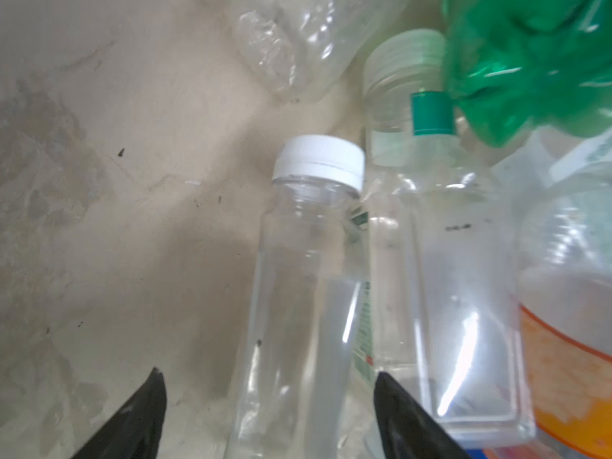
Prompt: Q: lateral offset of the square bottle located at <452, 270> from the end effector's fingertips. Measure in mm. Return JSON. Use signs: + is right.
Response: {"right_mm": 70}

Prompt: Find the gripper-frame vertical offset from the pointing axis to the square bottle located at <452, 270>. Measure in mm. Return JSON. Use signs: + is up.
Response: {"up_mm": 30}

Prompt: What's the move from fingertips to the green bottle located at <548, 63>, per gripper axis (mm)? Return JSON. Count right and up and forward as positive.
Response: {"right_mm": 89, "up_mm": 94, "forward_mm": 35}

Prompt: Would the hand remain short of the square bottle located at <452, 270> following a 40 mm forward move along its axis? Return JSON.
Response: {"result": false}

